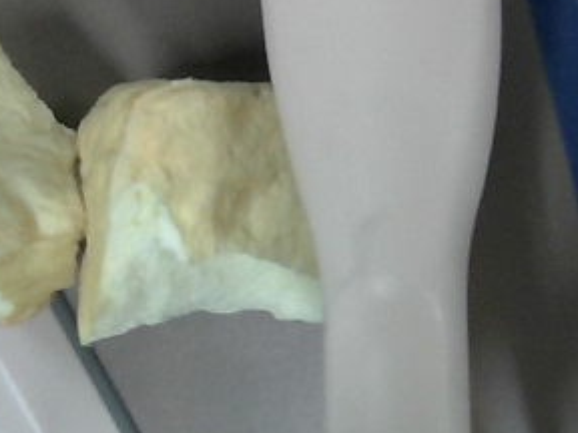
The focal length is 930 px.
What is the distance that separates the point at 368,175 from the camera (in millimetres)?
142

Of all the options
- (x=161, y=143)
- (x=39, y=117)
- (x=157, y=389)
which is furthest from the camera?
(x=157, y=389)

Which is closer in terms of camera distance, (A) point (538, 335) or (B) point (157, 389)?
(A) point (538, 335)

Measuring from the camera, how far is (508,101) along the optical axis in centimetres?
19.8

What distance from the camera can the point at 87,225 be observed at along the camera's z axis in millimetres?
190

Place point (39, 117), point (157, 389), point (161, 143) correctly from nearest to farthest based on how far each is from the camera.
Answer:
point (161, 143) < point (39, 117) < point (157, 389)

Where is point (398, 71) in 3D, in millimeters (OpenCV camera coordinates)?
(16, -22, 142)

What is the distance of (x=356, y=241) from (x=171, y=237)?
4.8cm

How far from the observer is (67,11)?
0.717 feet

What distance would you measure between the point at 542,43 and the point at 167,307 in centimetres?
9.4

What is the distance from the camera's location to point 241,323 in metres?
0.217

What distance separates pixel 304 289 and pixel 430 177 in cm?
4.9

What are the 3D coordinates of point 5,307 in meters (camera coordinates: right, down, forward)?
(-0.061, 0.020, 0.204)

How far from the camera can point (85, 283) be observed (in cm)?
19.1

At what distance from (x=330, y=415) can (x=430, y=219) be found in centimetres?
3.4

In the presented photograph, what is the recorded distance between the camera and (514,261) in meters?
0.201

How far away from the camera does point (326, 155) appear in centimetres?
14.6

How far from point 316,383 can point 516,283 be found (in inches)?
2.02

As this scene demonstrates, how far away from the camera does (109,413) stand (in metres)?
0.227

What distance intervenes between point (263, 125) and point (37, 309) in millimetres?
71

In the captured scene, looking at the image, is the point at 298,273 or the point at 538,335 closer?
the point at 298,273

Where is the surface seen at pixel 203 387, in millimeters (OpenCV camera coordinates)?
(-20, 41, 220)
